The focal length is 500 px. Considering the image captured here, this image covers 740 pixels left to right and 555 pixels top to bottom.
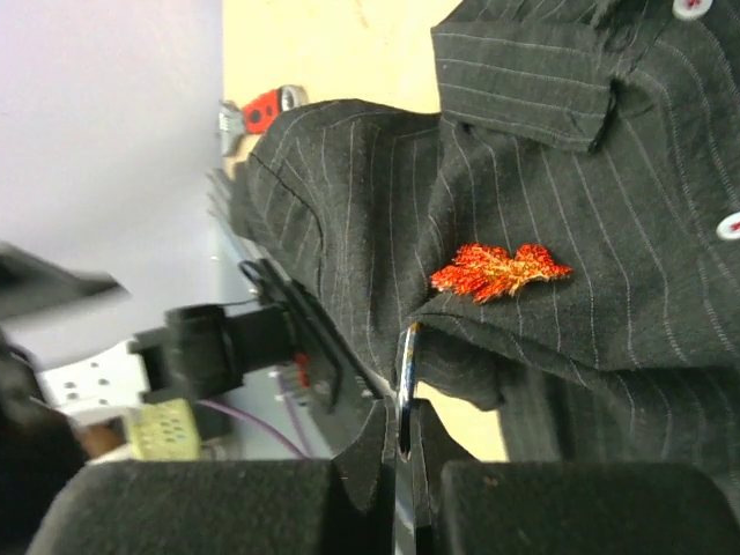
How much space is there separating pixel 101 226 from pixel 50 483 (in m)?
0.73

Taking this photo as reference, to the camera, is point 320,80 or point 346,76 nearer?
point 346,76

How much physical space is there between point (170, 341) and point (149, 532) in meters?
0.48

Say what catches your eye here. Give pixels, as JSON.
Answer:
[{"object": "disc", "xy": [408, 383]}, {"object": "brooch", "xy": [500, 268]}]

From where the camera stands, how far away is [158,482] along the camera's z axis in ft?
0.11

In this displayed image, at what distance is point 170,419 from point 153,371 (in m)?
0.42

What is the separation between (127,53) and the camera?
58.1 cm

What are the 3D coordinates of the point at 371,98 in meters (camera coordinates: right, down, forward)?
(0.002, -0.127, 0.358)

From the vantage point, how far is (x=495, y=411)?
11.59 inches

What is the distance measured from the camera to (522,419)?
0.28m

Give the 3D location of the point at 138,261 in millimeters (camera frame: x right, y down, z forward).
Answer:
(-328, -22, 742)

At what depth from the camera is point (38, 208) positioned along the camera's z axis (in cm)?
63.5

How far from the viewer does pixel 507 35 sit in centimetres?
22.3

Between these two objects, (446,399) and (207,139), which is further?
(207,139)

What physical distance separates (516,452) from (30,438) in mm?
236

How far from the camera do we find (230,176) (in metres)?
0.67

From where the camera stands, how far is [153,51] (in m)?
0.59

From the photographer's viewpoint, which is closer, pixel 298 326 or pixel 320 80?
pixel 320 80
